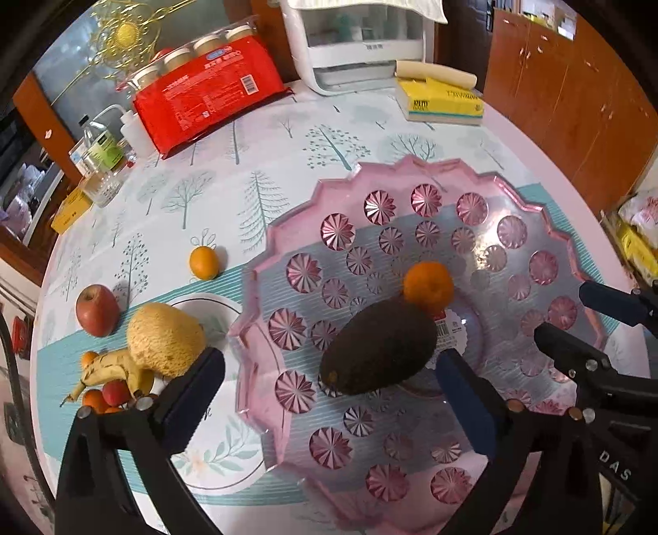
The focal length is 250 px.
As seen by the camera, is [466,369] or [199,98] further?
[199,98]

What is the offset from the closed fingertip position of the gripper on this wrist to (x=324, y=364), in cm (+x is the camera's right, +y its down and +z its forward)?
(-0.2, 1.8, 2.1)

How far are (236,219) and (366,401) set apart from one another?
9.27 inches

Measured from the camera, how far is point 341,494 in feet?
0.325

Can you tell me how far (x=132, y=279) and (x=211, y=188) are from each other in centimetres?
16.9

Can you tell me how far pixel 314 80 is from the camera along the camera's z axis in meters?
0.358

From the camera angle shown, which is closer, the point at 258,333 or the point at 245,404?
the point at 245,404

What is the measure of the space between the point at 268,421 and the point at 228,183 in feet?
0.988

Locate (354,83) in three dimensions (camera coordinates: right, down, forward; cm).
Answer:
(5.2, -37.9, 38.3)

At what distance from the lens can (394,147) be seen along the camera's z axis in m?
0.300

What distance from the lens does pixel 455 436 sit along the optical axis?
0.448 feet

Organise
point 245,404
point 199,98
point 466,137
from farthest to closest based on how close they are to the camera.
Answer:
point 199,98
point 466,137
point 245,404

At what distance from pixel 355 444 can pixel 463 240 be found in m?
0.183

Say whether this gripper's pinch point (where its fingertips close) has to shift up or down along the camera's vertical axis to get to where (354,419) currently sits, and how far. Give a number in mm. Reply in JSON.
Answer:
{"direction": "down", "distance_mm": 59}

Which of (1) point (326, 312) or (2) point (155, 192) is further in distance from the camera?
(2) point (155, 192)

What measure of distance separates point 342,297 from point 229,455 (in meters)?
0.169

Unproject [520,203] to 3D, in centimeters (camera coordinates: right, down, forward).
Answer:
(16.6, -6.5, 16.3)

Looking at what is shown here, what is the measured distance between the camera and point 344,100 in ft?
1.250

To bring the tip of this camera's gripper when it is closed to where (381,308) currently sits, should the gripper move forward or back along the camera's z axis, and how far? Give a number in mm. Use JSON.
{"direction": "forward", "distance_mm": 25}

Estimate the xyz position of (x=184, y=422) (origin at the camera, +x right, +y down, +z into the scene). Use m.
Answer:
(-0.050, 0.050, 0.068)

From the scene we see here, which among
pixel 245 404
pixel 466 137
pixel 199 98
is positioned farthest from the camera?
pixel 199 98

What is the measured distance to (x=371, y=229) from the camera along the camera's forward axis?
204 mm

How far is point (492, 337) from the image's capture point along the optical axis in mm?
176

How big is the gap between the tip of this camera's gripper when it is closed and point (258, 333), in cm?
4.6

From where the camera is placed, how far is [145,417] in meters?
0.056

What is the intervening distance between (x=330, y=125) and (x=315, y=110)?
7.1cm

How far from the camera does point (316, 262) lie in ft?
0.617
